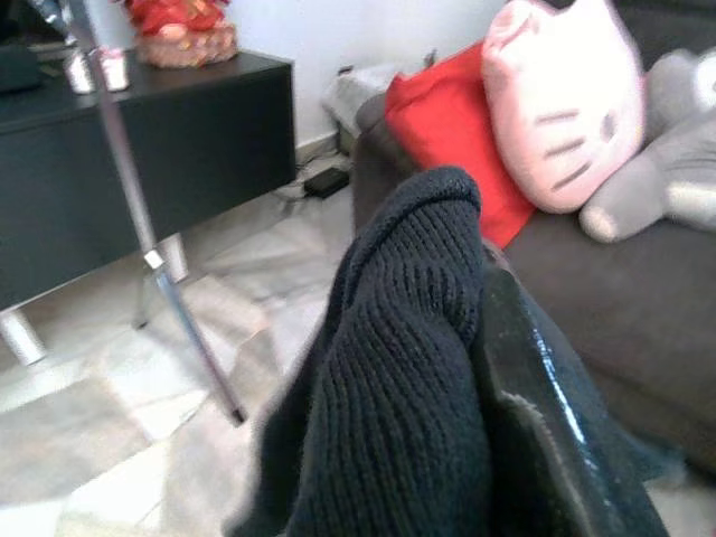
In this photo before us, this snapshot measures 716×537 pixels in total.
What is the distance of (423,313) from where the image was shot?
0.061m

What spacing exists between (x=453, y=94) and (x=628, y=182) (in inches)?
12.42

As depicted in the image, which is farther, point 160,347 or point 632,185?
point 160,347

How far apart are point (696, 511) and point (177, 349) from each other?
1.089 meters

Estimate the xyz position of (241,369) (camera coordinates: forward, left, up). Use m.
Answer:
(1.020, 0.272, -0.243)

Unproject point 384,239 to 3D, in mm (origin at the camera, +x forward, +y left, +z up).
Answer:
(71, -3, 3)

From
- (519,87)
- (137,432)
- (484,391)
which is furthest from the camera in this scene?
(137,432)

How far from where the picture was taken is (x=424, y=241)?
0.068 m

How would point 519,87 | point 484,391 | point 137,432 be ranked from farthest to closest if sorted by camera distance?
point 137,432 > point 519,87 > point 484,391

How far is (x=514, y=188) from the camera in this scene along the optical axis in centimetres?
75.6

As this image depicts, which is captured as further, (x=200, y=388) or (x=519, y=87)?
(x=200, y=388)

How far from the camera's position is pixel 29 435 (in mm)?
874

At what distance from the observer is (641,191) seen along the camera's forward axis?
725 mm

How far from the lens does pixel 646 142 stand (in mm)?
802

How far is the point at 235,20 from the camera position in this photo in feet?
4.471

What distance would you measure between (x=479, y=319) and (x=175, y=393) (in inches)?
40.40

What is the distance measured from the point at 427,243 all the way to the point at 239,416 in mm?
939

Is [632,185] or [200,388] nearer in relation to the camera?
[632,185]

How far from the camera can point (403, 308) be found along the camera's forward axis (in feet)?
0.201

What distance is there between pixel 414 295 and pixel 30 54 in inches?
43.06

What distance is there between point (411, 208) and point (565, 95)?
2.356 feet

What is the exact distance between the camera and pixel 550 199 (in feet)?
2.378

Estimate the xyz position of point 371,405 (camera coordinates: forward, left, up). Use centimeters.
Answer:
(5.5, -0.1, -1.7)
